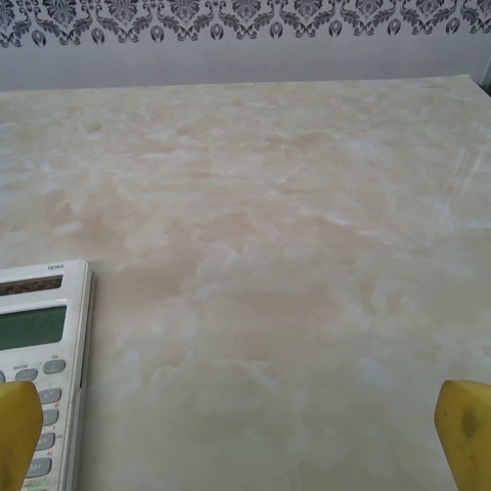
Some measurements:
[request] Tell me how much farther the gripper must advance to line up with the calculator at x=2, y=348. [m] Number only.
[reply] 0.078
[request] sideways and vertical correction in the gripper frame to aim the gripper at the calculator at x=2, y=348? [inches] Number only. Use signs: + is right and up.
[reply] -4.3, -1.9
